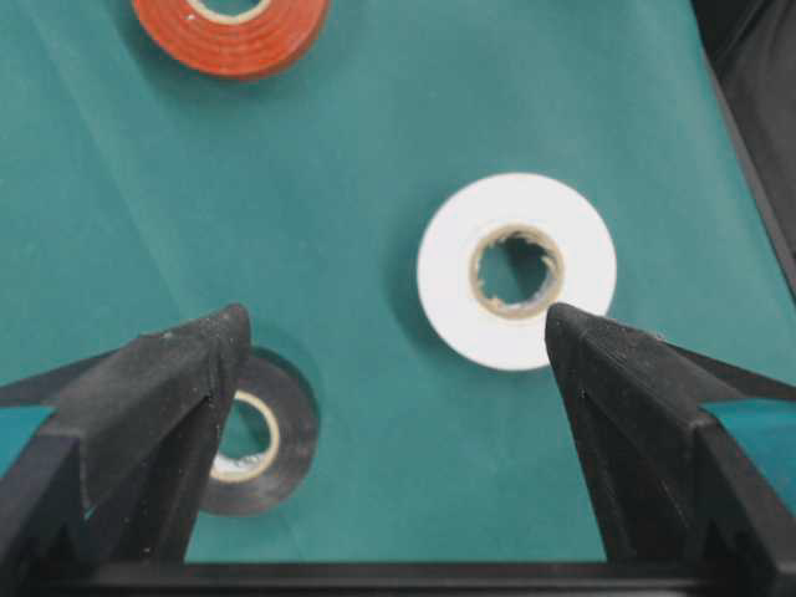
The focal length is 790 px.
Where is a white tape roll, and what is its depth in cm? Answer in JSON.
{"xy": [535, 208], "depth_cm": 30.7}
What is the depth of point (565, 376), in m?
0.152
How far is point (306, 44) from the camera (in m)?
0.308
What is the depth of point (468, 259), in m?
0.310
